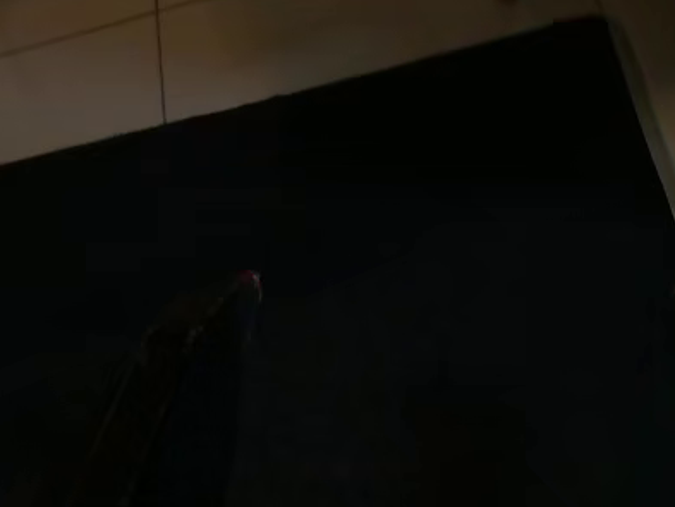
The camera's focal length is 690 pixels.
A straight line from the surface at (157, 91) to the surface at (624, 62) would be 53 centimetres long.
The distance from the camera to the surface at (126, 6) comes out to 84 centimetres.
The distance from the camera to the surface at (213, 12) comes out to 83 centimetres.
The surface at (157, 91) is at a depth of 82 centimetres.
From where the picture was taken, the surface at (126, 420) is about 8 centimetres away.
By my estimate, the surface at (21, 152) is 86 centimetres from the camera.
Between the surface at (624, 62) and the surface at (169, 413), the one that lies farther from the camera is the surface at (624, 62).
Between the surface at (21, 152) and the surface at (213, 12), the distance is 28 centimetres.
